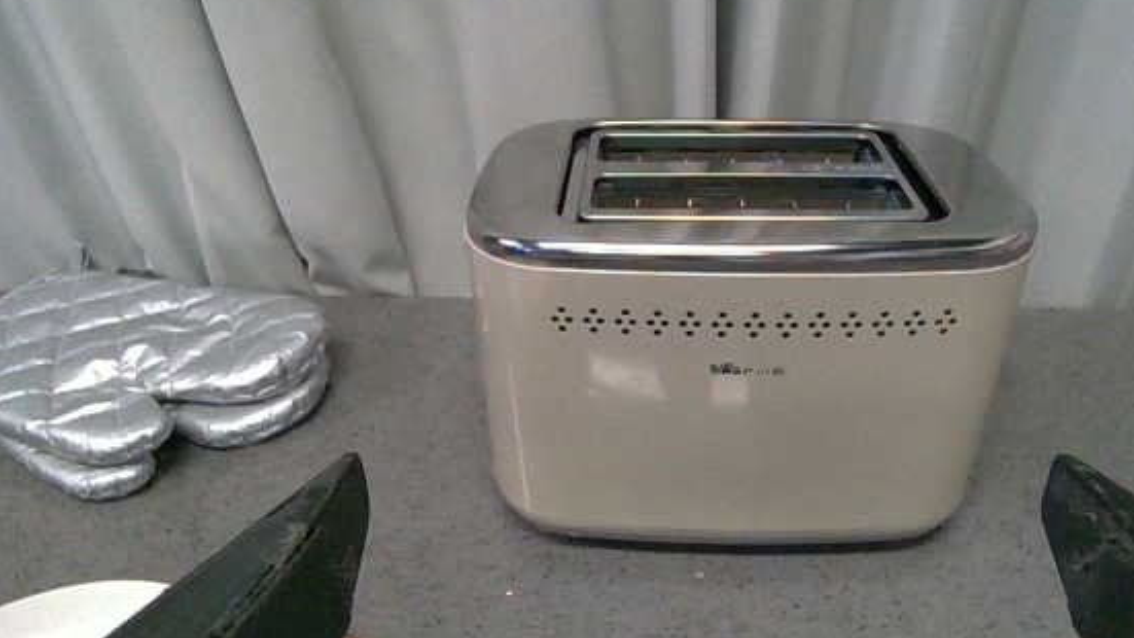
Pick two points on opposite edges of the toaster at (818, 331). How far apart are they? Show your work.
Physical size ≈ 23.0 cm
Edge pixels: (480, 331), (1009, 331)
Apparent size = 1009 - 480 = 529 px
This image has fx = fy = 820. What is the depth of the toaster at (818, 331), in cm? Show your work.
Depth = focal length × physical size / apparent size = 820 × 23.0 / 529 = 35.7 cm
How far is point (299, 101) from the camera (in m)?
0.540
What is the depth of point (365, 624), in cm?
38.6
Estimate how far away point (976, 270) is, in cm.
32.9
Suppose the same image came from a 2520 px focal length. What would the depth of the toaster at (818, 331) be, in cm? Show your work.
Depth = focal length × physical size / apparent size = 2520 × 23.0 / 529 = 109.6 cm
